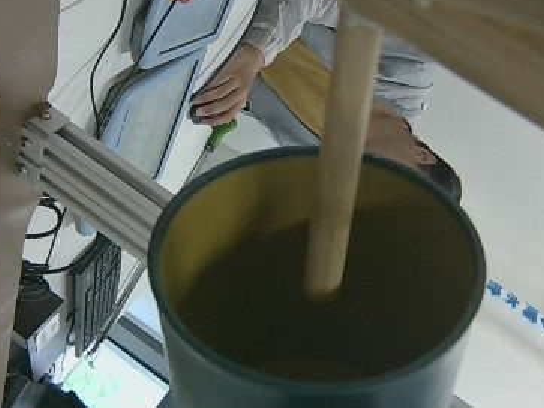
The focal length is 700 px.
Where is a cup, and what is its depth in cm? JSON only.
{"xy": [310, 405], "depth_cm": 13.7}
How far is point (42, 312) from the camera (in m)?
1.050
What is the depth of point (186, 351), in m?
0.147
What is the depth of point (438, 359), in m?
0.143
